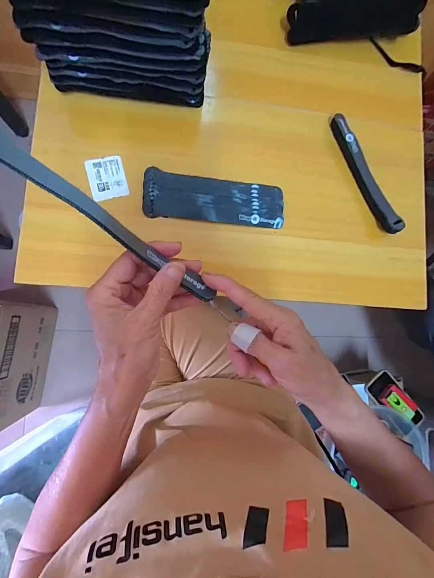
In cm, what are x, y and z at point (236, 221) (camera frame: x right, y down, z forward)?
(2.8, -9.8, 43.0)

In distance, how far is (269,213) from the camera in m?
0.43

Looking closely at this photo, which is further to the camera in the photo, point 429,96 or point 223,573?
point 429,96

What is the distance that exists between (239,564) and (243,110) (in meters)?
0.51

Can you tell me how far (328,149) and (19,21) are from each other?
0.42 m

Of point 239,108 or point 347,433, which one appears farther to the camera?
point 239,108

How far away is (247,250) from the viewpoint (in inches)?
16.92

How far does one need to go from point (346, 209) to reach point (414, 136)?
0.18 meters

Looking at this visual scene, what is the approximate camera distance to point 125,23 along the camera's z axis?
0.33 m

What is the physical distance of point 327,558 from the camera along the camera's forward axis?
18.7 cm

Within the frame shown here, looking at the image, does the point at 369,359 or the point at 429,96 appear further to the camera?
the point at 369,359

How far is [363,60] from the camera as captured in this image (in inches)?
19.19

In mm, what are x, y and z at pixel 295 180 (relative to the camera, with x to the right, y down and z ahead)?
(120, -165, 451)

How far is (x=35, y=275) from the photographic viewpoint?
40.0 centimetres

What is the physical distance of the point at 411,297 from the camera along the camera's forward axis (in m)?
0.46

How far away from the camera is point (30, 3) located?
31.0cm

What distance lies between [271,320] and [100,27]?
37.8 cm

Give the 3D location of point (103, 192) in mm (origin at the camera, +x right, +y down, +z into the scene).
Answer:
(-156, -134, 407)

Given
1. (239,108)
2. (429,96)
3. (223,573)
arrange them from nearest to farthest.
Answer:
1. (223,573)
2. (239,108)
3. (429,96)

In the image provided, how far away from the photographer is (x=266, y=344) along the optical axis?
24.3 centimetres

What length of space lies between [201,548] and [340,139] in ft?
1.71

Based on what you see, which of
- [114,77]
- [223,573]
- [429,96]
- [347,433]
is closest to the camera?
[223,573]

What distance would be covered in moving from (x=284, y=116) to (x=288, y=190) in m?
0.11
